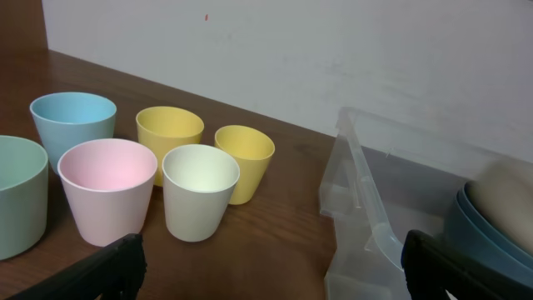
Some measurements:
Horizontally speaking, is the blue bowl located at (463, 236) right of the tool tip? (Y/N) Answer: Y.
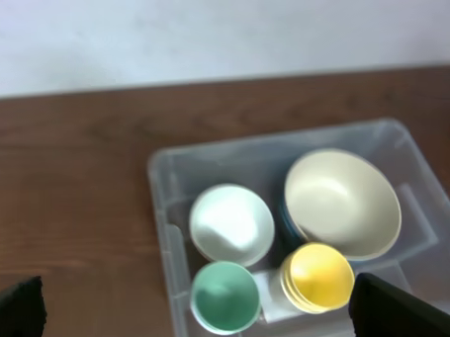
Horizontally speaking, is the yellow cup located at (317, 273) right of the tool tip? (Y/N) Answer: Y.
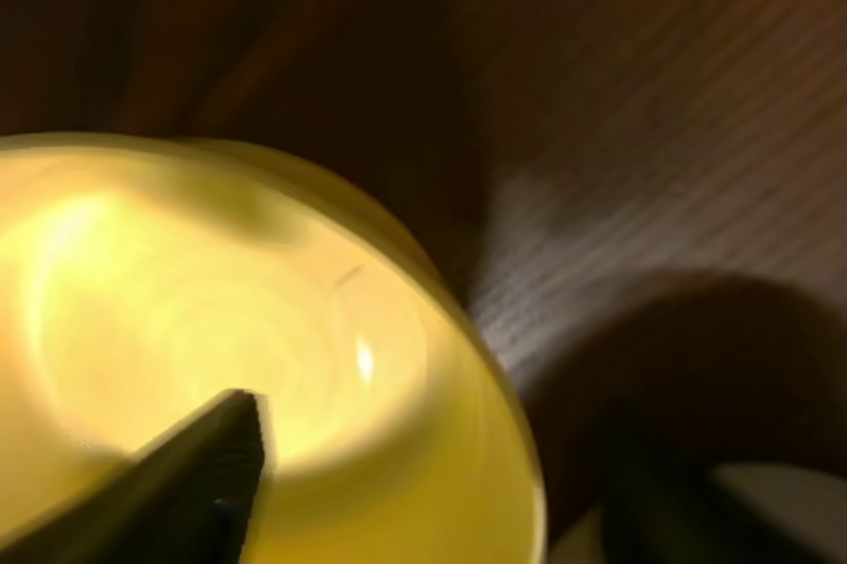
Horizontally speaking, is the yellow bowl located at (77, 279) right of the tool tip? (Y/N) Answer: N.
